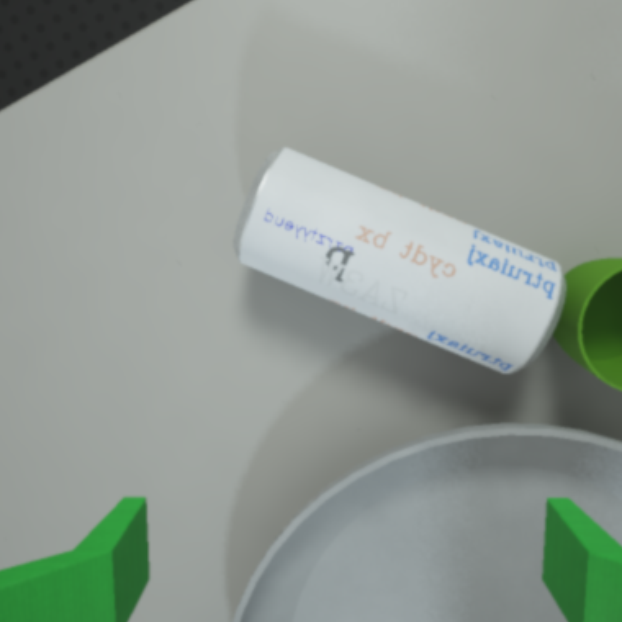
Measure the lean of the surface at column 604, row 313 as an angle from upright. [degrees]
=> About 90 deg
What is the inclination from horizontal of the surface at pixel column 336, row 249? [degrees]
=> About 8 deg
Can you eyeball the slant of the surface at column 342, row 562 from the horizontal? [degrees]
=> About 0 deg
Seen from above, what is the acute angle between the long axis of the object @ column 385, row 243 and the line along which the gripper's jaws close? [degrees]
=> About 23 deg
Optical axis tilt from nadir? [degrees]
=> About 9 deg
